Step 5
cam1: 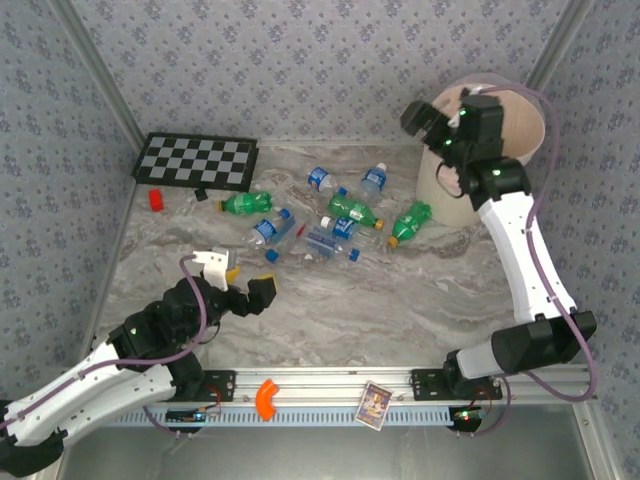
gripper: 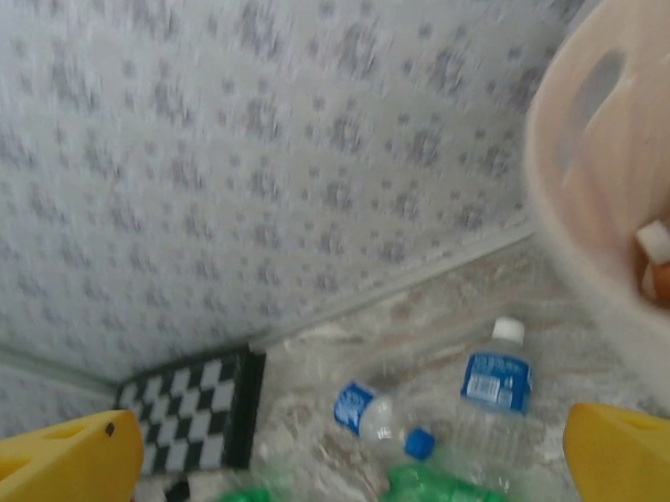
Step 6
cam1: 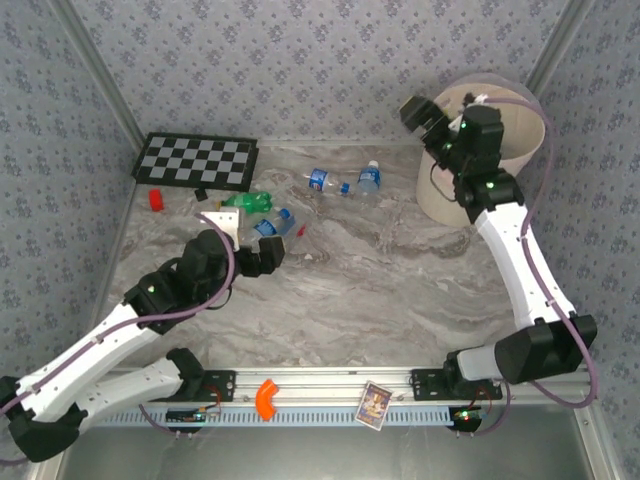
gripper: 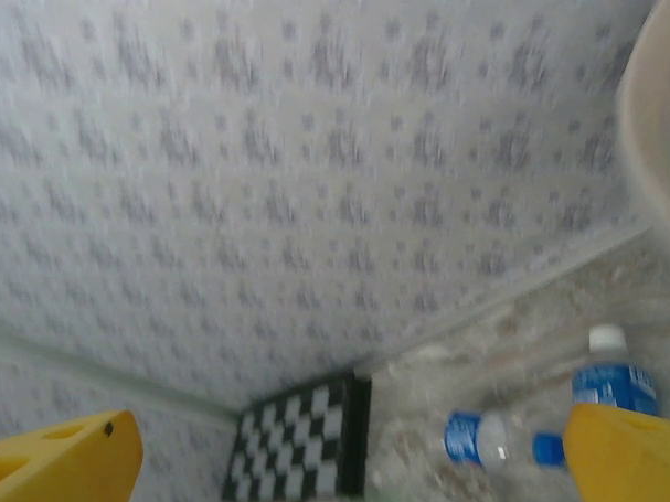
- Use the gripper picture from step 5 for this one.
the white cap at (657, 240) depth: 316 mm.
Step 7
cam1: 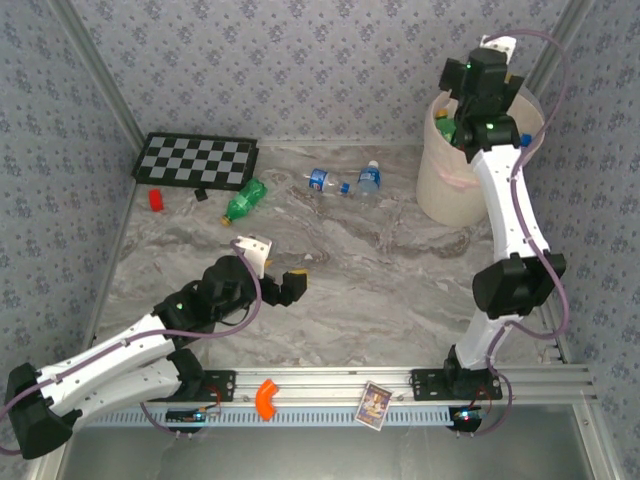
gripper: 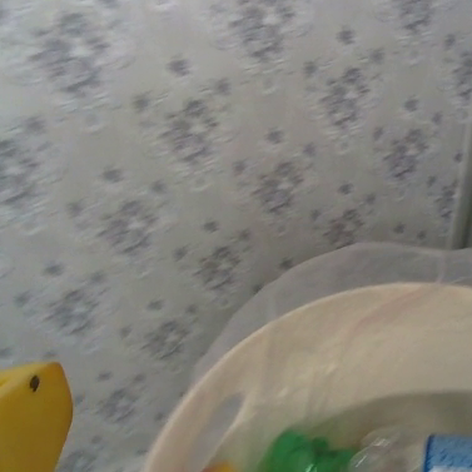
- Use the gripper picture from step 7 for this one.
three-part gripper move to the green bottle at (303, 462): Left: 1 mm, down: 199 mm, forward: 129 mm.
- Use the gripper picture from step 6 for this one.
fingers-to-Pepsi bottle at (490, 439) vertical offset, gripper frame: Down: 274 mm.
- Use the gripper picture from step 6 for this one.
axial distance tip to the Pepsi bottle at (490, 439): 248 mm.
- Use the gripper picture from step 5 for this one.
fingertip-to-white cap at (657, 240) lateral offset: Right: 229 mm.
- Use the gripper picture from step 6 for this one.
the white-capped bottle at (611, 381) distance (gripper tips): 356 mm.
